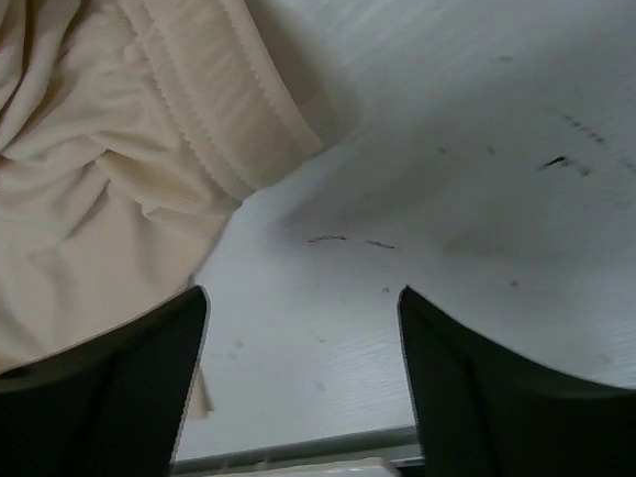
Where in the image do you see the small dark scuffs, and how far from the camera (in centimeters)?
(562, 161), 13.1 centimeters

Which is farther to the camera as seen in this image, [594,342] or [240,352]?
[240,352]

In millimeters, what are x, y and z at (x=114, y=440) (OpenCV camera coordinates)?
(-41, 40, 84)

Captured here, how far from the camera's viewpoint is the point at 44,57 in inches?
5.38

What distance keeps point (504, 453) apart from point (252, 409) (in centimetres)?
25.0

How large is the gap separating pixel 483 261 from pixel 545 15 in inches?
3.36

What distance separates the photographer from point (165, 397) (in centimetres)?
11.1

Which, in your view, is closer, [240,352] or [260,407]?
[240,352]

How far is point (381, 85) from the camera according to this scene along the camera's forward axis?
12.8 centimetres

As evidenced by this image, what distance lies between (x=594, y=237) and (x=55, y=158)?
207mm

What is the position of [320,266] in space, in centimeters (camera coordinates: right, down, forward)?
(0.1, 1.2, 18.4)

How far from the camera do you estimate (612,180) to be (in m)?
0.131

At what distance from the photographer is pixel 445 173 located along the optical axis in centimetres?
14.3

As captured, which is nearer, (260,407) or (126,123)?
(126,123)

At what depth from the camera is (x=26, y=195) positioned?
193 mm

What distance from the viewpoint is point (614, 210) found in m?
0.137

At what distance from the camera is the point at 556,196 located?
139 mm

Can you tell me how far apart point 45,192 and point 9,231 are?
4.9 cm
